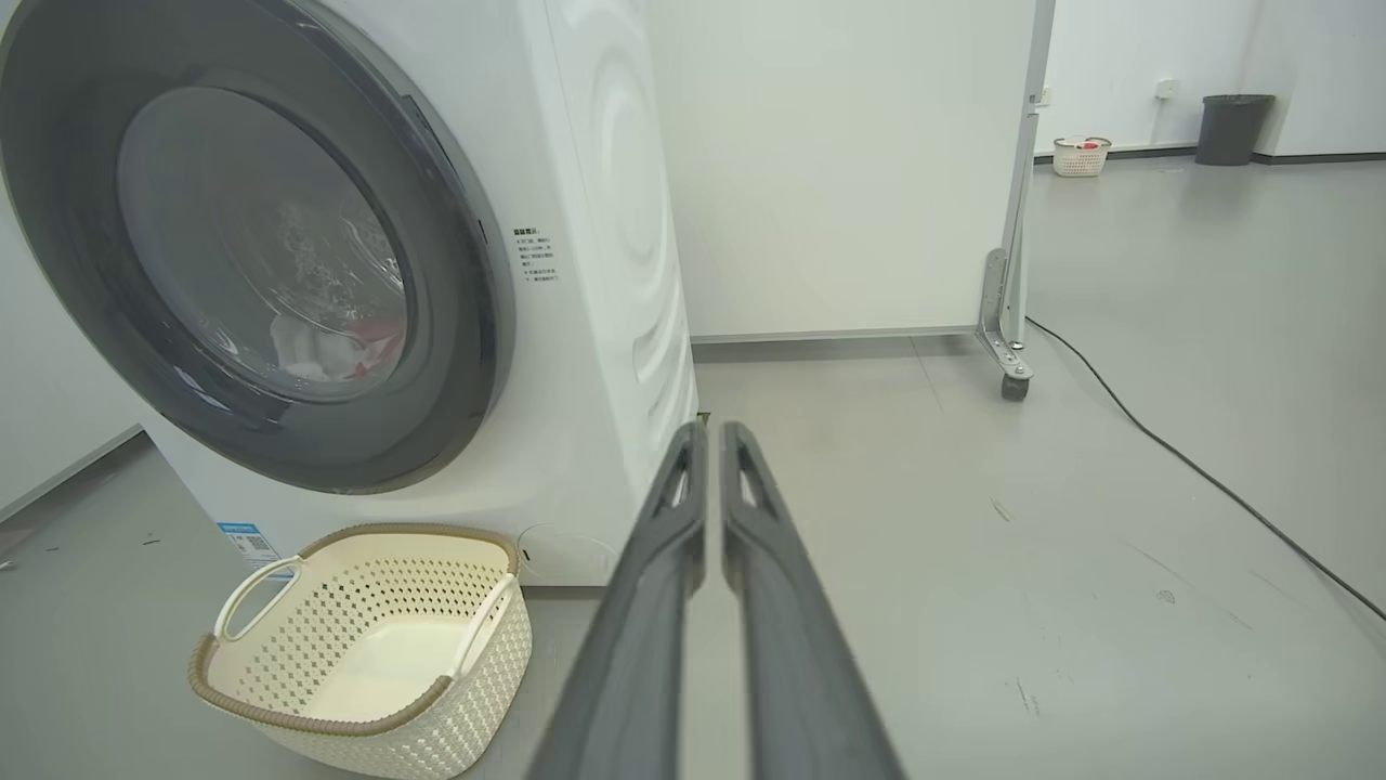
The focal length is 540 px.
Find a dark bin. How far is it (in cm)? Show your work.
Position in the image: (1234, 112)
Opposite edges: (1229, 164), (1239, 95)
Apparent span = √((1239 - 1229)² + (164 - 95)²) = 70 px
Real span ≈ 28.1 cm
Depth = focal length × real span / apparent span = 540 × 28.1 / 70 = 216.8 cm
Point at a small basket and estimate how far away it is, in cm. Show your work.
Position in the image: (1080, 153)
Opposite edges: (1053, 158), (1106, 155)
Apparent span = √((1106 - 1053)² + (158 - 155)²) = 53 px
Real span ≈ 24.1 cm
Depth = focal length × real span / apparent span = 540 × 24.1 / 53 = 245.5 cm
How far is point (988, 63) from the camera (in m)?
0.828
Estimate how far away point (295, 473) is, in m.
0.562
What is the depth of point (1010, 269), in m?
1.019
